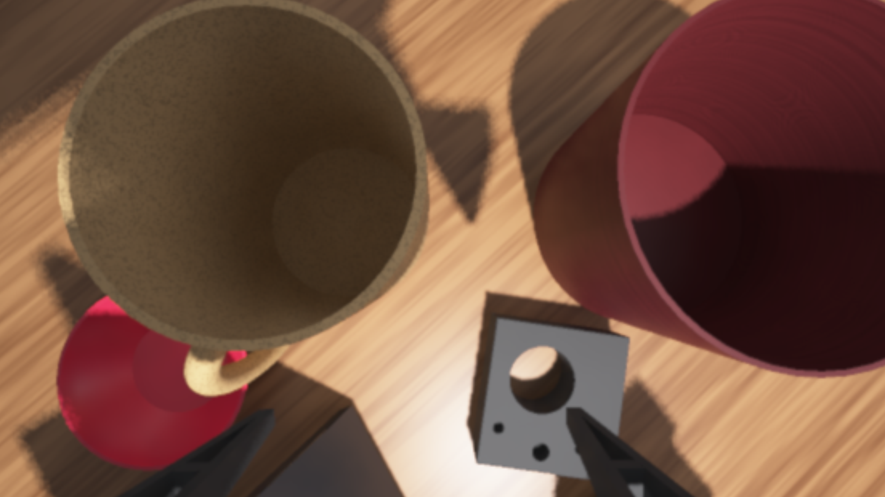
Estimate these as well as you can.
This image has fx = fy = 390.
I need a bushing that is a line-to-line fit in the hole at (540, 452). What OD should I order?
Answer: 1.0 centimetres
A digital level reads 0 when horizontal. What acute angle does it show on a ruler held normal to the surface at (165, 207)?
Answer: 0 degrees
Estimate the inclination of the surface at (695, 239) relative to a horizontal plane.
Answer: 0 degrees
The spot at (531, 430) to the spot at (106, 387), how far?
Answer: 22.5 centimetres
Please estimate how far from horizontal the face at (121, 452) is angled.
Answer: 55 degrees
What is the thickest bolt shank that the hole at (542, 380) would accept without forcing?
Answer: 3.5 centimetres
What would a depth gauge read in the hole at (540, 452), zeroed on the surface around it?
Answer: 0.9 centimetres
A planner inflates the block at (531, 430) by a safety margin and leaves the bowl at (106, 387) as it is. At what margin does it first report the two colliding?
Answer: 12.1 centimetres
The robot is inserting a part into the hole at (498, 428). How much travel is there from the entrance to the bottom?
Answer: 0.6 centimetres
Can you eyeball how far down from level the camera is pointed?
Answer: 87 degrees
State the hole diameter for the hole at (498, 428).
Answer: 0.6 centimetres
